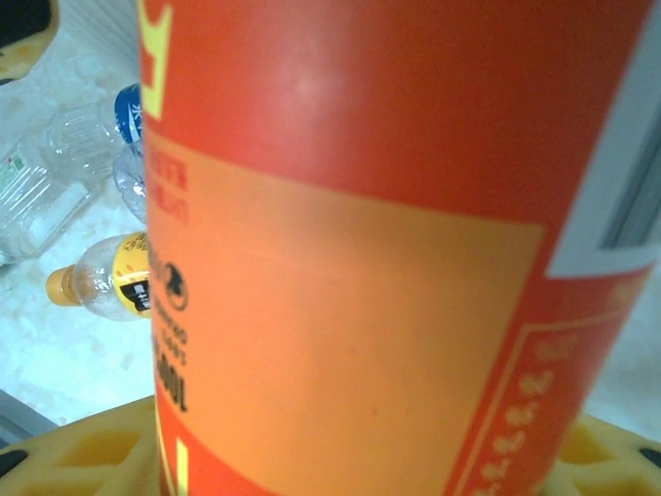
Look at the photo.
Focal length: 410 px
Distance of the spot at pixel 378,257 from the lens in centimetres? 4.3 cm
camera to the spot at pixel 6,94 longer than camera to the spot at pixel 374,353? yes
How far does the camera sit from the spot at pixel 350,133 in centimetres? 4.1 cm
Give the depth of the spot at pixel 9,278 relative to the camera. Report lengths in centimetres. 38.3 cm
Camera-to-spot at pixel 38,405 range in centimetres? 32.9 cm
